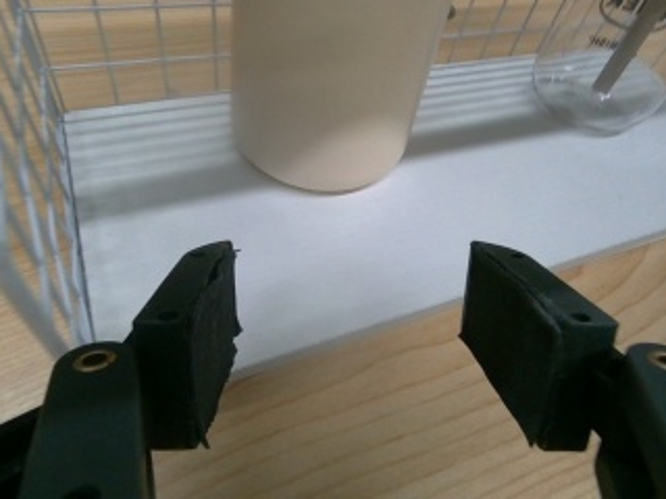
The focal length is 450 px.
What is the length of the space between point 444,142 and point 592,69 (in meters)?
0.091

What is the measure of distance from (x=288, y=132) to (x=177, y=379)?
0.425ft

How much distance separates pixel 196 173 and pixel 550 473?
7.20 inches

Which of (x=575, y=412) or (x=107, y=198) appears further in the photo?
(x=107, y=198)

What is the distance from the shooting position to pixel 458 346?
0.617 ft

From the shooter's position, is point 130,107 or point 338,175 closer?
point 338,175

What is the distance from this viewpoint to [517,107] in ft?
0.902

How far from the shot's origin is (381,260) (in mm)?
189

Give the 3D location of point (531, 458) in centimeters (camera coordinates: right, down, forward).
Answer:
(7.1, 7.5, 16.5)

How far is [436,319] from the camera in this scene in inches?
7.64

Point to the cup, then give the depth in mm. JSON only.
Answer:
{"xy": [329, 88], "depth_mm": 165}

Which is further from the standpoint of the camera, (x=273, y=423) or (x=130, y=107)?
(x=130, y=107)

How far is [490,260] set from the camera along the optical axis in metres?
0.095

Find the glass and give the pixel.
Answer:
(602,88)

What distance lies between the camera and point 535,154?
0.249m

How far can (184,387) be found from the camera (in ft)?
0.234

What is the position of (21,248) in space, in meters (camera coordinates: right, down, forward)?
(-0.129, 0.000, 0.179)

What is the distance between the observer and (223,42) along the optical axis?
0.936ft
